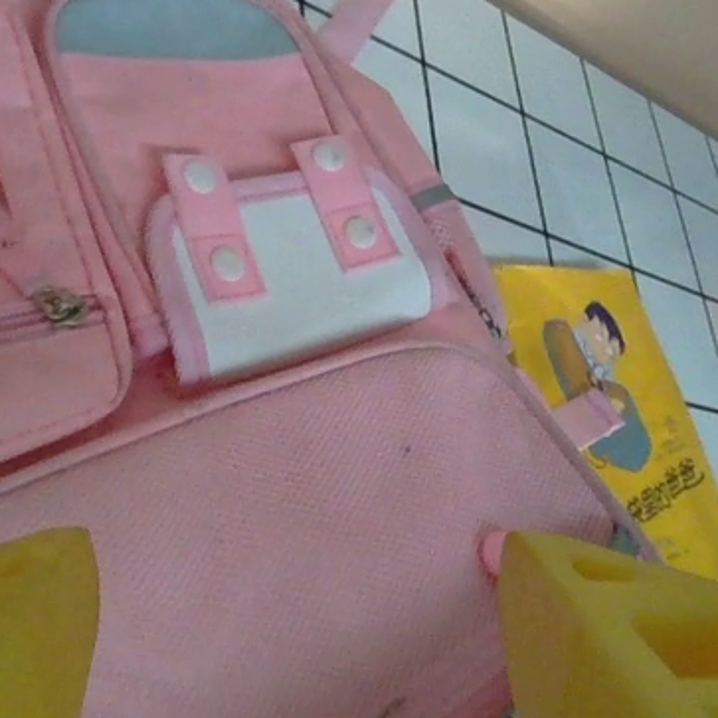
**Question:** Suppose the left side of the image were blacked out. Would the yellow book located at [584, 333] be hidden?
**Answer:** no

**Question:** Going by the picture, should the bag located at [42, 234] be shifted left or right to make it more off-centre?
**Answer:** left

